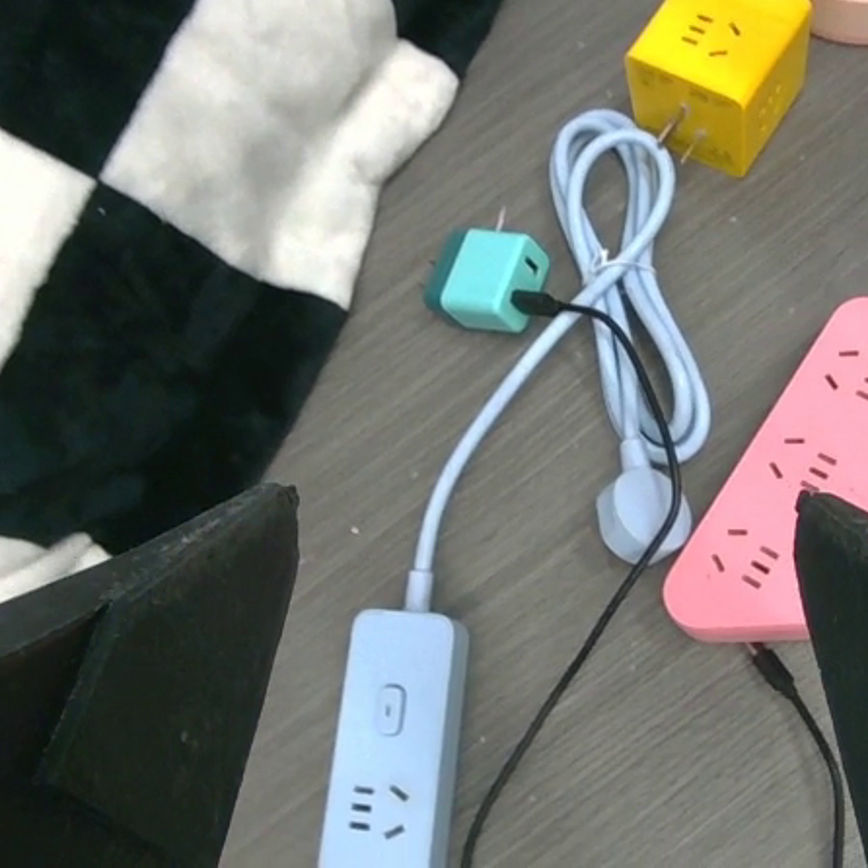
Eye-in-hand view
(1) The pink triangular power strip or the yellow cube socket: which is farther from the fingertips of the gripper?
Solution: The yellow cube socket.
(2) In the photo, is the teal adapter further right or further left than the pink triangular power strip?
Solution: Left.
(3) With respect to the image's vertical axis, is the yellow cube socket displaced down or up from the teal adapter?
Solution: Up.
